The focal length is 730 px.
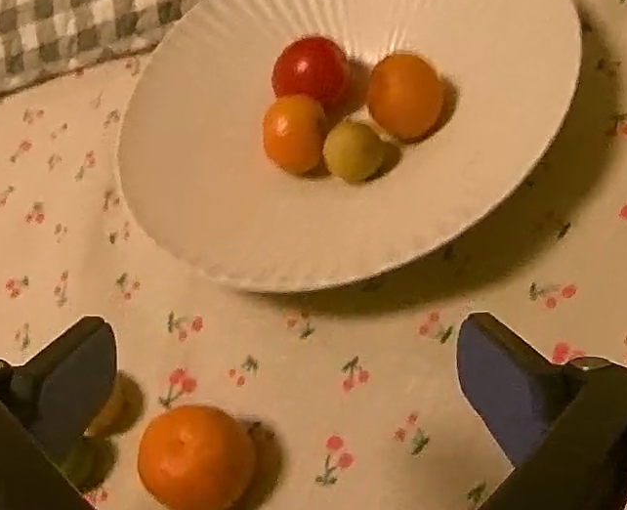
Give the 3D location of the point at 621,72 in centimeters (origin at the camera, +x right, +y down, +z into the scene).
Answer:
(13.7, -7.7, 29.4)

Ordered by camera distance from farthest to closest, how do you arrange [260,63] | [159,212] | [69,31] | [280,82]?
[69,31] > [260,63] > [280,82] > [159,212]

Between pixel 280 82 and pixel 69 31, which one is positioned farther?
pixel 69 31

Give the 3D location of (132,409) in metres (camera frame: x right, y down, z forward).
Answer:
(-0.075, 0.067, 0.297)

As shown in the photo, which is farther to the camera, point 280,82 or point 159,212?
point 280,82

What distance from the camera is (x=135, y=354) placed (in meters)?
0.311

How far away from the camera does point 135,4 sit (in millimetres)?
412

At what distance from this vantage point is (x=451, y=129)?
29.9 centimetres

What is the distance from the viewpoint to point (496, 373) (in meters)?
0.113

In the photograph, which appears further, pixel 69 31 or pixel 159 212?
pixel 69 31

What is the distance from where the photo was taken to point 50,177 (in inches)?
15.63

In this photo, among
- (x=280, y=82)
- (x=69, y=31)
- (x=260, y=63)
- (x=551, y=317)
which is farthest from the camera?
(x=69, y=31)

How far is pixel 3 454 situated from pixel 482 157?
22.8cm

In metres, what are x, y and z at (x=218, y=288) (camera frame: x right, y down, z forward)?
(-0.041, 0.015, 0.313)

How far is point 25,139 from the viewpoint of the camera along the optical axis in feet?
1.429

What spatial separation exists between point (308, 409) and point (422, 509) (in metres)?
0.059

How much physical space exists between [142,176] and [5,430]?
0.249 meters

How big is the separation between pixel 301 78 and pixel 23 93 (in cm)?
23.2

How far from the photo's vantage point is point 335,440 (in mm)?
258

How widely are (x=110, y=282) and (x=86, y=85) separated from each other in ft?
0.524

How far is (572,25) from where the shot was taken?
26.4 centimetres

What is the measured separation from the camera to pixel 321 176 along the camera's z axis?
321 mm

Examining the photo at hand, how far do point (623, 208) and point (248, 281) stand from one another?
144 millimetres
